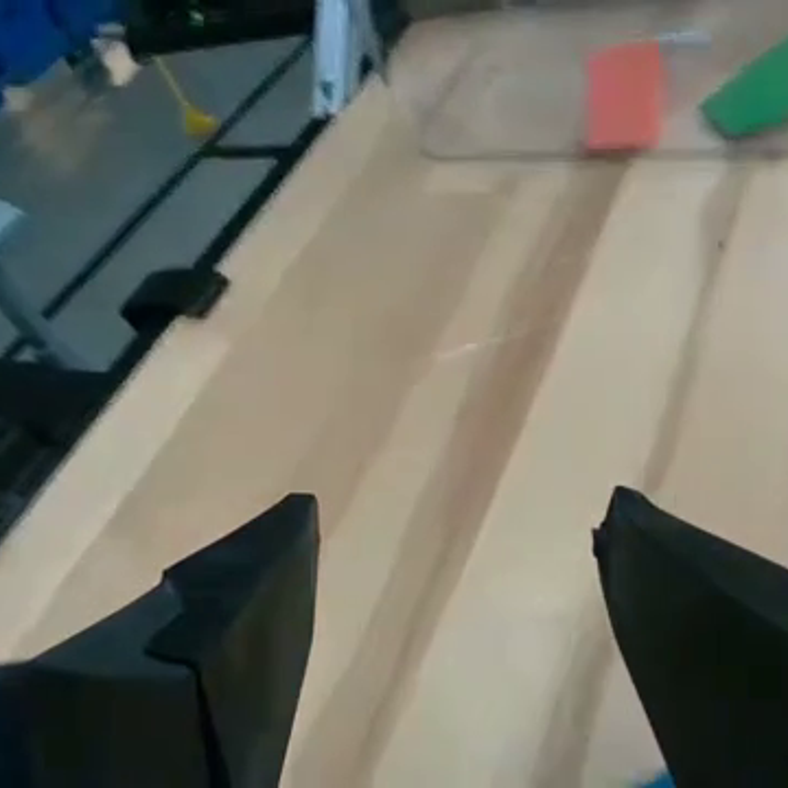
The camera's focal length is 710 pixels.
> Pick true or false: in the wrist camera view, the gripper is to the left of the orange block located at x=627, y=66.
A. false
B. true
B
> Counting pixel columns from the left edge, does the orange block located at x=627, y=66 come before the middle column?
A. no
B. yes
A
